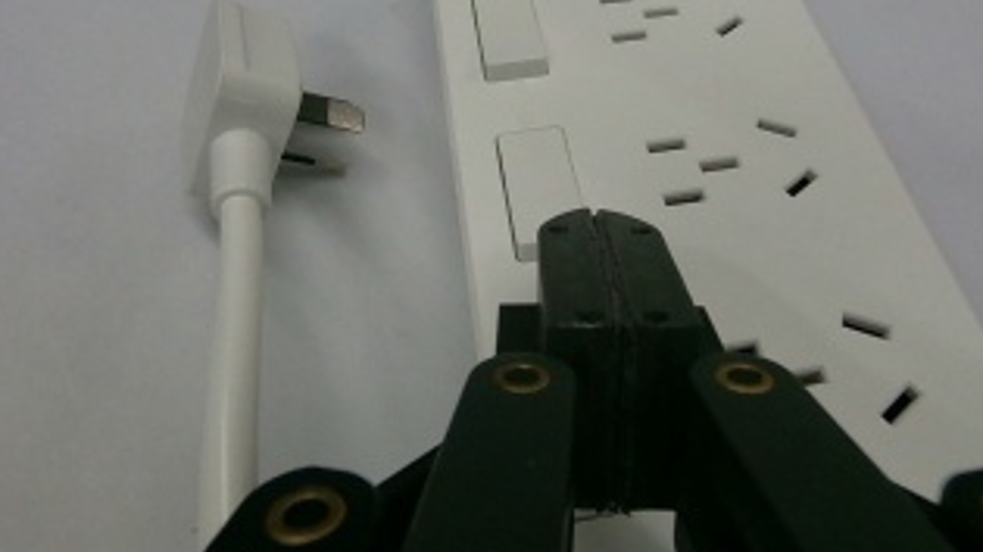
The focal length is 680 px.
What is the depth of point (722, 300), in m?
0.117
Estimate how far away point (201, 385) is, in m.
0.135
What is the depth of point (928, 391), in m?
0.108
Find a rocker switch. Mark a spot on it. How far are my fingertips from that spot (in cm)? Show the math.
Where the fingertips would meet: pixel (589, 263), depth ≈ 11.2 cm
Rocker switch: pixel (538, 191), depth ≈ 12.9 cm
Ahead = object depth - fingertip depth = 12.9 - 11.2 = 1.7 cm
Right of the fingertips ≈ -0.8 cm
Down from the fingertips ≈ -1.3 cm
Straight-line distance = √(ahead² + right² + down²) = √(1.7² + (-0.8)² + (-1.3)²) = 2.3 cm
